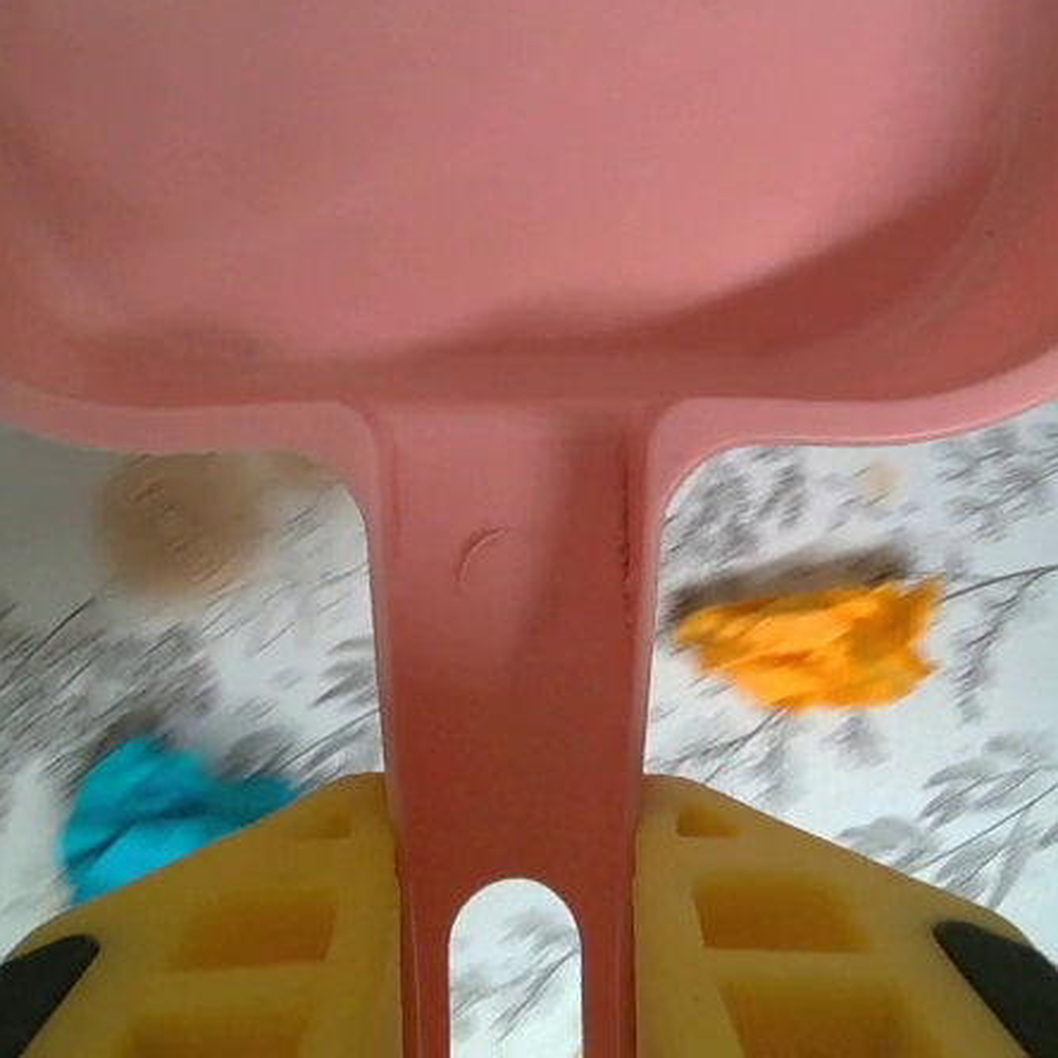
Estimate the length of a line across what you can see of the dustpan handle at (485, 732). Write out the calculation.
Actual span ≈ 2.2 cm
Opposite edges: (384, 732), (642, 732)
Span in pixels = 642 - 384 = 258 px
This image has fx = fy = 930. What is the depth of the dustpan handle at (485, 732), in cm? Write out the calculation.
Distance from the camera = focal length × actual span / span in pixels = 930 × 2.2 / 258 = 7.9 cm
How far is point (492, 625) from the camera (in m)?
0.077
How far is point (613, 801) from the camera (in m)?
0.078
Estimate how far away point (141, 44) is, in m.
0.108
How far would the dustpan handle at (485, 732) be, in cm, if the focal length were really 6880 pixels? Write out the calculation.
Distance from the camera = focal length × actual span / span in pixels = 6880 × 2.2 / 258 = 58.7 cm
